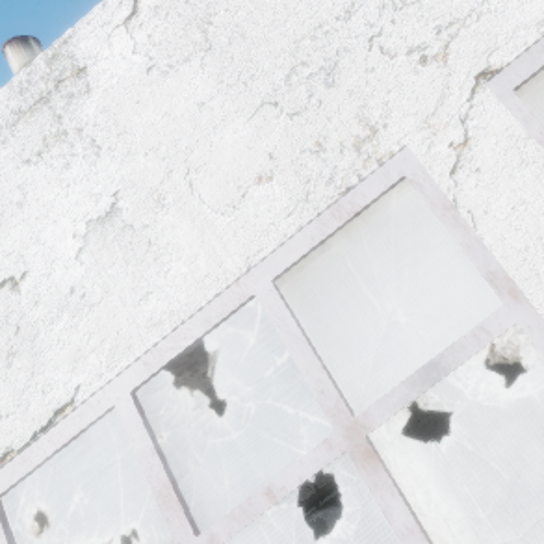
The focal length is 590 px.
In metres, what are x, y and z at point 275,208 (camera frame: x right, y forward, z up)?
(0.04, 4.18, 0.46)

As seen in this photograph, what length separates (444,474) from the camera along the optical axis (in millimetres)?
16695

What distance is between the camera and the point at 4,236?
5262 mm

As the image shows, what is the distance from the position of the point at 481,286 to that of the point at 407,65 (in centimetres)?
1829

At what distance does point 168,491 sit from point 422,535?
1712 mm

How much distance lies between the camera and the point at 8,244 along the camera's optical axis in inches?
206

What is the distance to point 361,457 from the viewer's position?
3.78 meters

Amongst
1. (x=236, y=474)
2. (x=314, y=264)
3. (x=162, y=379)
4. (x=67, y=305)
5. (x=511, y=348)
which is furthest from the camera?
(x=236, y=474)

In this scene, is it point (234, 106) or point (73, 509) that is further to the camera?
point (73, 509)

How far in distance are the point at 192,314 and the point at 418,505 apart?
11346 millimetres

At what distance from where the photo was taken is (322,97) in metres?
4.10

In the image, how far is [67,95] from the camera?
17.0 feet

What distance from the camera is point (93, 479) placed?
1472 cm

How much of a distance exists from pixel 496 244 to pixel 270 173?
65.4 inches

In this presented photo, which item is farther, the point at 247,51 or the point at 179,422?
the point at 179,422

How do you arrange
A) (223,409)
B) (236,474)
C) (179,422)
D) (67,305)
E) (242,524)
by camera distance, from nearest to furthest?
(242,524)
(67,305)
(179,422)
(223,409)
(236,474)

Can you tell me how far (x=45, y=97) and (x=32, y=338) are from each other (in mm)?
1980

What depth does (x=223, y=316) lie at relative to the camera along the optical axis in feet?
14.2

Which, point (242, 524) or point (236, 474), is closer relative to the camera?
point (242, 524)

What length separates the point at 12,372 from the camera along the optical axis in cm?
504

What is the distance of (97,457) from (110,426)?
1.66 metres

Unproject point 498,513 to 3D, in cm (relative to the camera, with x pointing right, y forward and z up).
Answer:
(709, 1869, -734)

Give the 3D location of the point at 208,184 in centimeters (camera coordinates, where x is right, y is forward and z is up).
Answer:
(-43, 445, 66)
